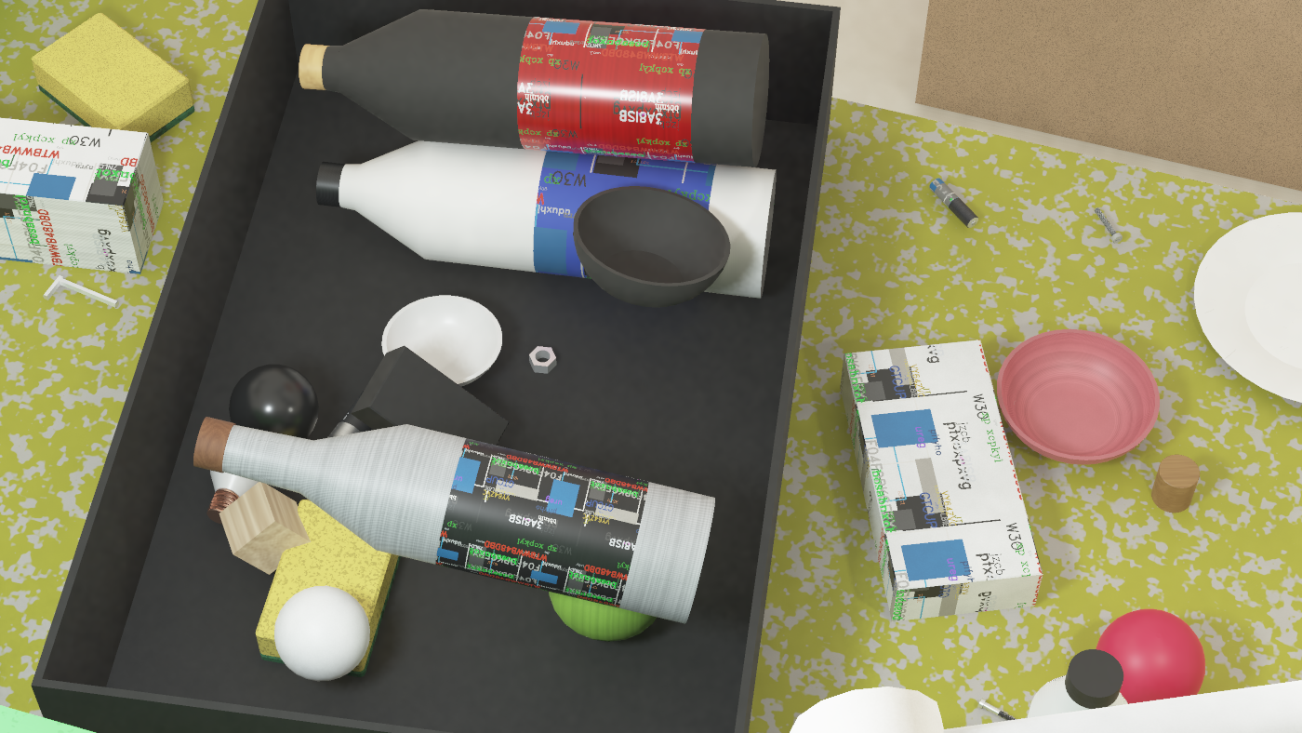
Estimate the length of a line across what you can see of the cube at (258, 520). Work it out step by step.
Actual size ≈ 4.3 cm
Endpoints: (240, 497), (283, 551)
Apparent size = √((283 − 240)² + (551 − 497)²) = 69 px
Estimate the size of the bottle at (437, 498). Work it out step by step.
Actual size ≈ 30.1 cm
Endpoints: (197, 441), (702, 561)
Apparent size = √((702 − 197)² + (561 − 441)²) = 519 px
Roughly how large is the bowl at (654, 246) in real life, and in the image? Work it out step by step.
Actual size ≈ 10.1 cm
Endpoints: (574, 238), (728, 255)
Apparent size = √((728 − 574)² + (255 − 238)²) = 155 px
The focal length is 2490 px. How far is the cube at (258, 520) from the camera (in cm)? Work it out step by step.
Depth = focal length × actual size / apparent size = 2490 × 4.3 / 69 = 155.2 cm
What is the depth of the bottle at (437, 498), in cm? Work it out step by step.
Depth = focal length × actual size / apparent size = 2490 × 30.1 / 519 = 144.4 cm
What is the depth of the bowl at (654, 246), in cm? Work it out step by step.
Depth = focal length × actual size / apparent size = 2490 × 10.1 / 155 = 162.3 cm
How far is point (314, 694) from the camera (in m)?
1.531
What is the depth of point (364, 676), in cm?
153.9
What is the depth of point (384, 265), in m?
1.735
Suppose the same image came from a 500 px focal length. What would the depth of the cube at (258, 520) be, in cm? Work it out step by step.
Depth = focal length × actual size / apparent size = 500 × 4.3 / 69 = 31.2 cm
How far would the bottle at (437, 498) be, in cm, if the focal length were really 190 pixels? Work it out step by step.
Depth = focal length × actual size / apparent size = 190 × 30.1 / 519 = 11.0 cm
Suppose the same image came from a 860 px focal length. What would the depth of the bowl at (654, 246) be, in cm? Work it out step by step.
Depth = focal length × actual size / apparent size = 860 × 10.1 / 155 = 56.0 cm
